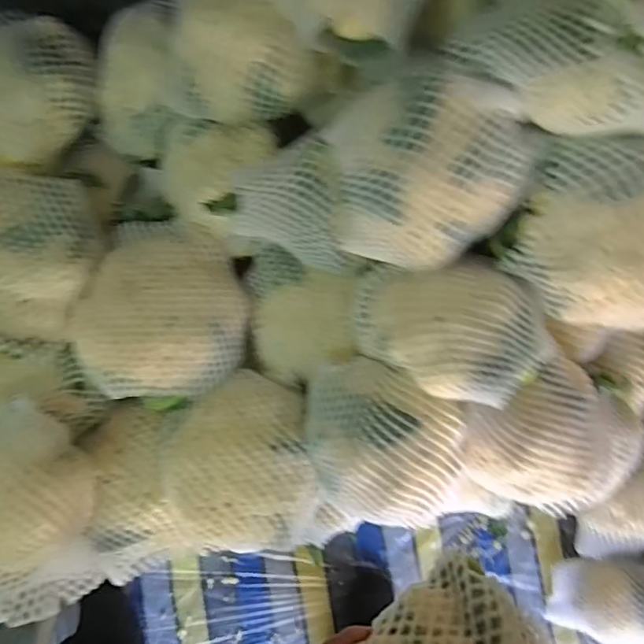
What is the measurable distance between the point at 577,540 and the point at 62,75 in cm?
108.2

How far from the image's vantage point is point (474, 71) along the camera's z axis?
1.581 feet

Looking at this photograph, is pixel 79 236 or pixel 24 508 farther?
pixel 79 236

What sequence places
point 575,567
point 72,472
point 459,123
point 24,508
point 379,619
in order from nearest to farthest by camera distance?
point 379,619 < point 459,123 < point 24,508 < point 72,472 < point 575,567

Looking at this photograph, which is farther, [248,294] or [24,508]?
[248,294]

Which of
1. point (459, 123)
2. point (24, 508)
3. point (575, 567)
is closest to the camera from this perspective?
point (459, 123)

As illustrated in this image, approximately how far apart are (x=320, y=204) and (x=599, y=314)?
1.116ft

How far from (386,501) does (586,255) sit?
0.365m

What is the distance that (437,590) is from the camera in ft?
1.410

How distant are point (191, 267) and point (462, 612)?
47.4 centimetres

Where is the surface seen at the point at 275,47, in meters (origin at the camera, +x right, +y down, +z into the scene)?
(-0.049, -0.287, 0.529)

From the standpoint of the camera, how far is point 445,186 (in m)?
0.506

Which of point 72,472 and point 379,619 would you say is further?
point 72,472

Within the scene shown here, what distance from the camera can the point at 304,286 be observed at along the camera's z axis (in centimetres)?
67.8

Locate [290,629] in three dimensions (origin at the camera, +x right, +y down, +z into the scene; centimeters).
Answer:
(-5.8, 55.5, 91.4)

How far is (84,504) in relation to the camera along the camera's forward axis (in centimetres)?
61.9

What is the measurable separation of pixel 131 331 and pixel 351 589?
631 mm

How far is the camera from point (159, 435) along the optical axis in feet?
2.244

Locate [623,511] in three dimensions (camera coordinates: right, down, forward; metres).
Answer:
(0.515, 0.323, 0.862)

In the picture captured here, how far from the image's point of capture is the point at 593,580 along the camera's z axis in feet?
2.904

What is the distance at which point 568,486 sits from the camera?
2.044ft

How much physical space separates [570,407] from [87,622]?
790 millimetres

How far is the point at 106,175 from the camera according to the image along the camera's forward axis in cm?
72.5
